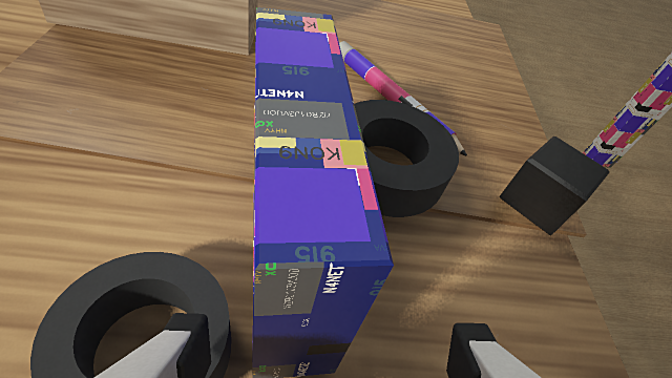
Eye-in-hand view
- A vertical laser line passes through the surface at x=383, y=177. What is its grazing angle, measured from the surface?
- Roughly 90°.
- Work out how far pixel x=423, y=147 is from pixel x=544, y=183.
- Roughly 6 centimeters.
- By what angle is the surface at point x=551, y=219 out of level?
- Roughly 90°.
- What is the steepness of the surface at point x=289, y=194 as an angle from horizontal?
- Roughly 0°.
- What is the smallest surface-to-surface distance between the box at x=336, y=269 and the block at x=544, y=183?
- Roughly 9 centimeters.
